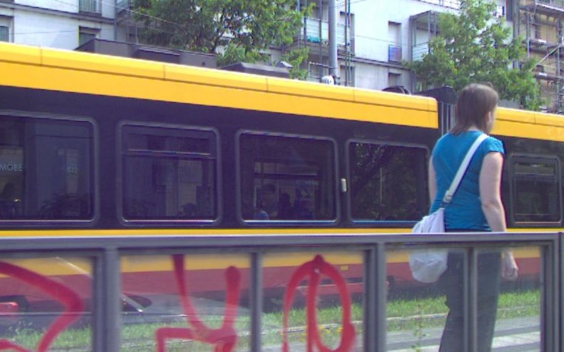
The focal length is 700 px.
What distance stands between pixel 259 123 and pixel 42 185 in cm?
345

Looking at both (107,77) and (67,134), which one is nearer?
(107,77)

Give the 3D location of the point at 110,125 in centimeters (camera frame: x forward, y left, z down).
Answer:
(845, 212, -61)

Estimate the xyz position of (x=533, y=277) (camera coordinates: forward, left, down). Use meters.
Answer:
(3.65, -1.21, 0.48)

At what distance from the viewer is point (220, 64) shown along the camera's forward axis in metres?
10.1

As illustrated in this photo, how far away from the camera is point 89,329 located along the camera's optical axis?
25.8 ft

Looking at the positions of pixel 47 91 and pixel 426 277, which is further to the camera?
pixel 47 91

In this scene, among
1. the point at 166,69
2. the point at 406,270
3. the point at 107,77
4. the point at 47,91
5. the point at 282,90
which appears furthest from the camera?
the point at 282,90

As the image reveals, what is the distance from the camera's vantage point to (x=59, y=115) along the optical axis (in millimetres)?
7933

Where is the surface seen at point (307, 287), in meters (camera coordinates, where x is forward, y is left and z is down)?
(2.68, -0.09, 0.41)

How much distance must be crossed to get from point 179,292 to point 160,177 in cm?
890

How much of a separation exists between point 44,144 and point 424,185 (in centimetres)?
778

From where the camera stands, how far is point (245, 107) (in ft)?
32.2

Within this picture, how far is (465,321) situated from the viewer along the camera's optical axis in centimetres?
328

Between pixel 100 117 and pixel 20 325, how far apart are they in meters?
2.59

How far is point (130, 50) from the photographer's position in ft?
30.0

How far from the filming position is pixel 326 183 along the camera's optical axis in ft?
46.1

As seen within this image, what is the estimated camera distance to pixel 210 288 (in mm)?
2364

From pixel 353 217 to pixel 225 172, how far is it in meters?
2.41

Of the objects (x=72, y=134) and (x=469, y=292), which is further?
(x=72, y=134)

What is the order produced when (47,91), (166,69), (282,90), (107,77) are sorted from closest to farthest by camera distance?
1. (47,91)
2. (107,77)
3. (166,69)
4. (282,90)

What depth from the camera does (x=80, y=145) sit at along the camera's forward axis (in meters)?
9.89

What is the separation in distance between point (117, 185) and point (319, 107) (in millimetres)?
3563
